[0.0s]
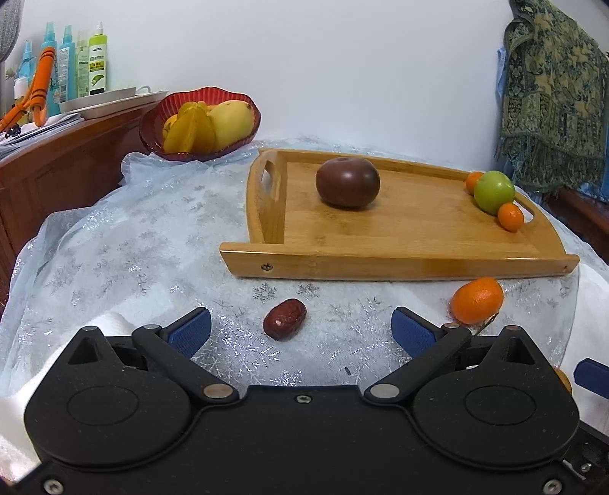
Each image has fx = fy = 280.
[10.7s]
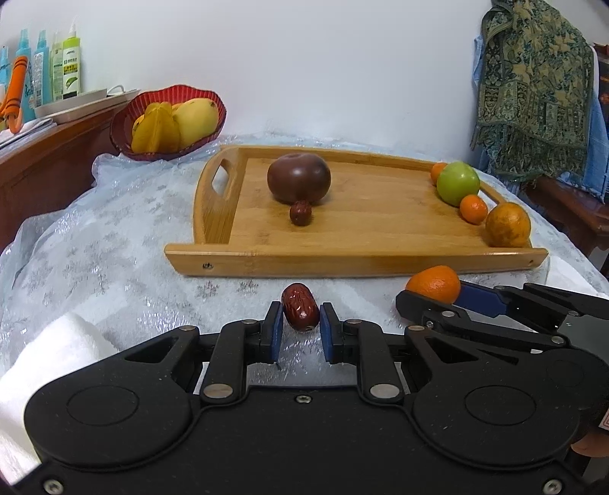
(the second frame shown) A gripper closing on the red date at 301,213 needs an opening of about 21 mm.
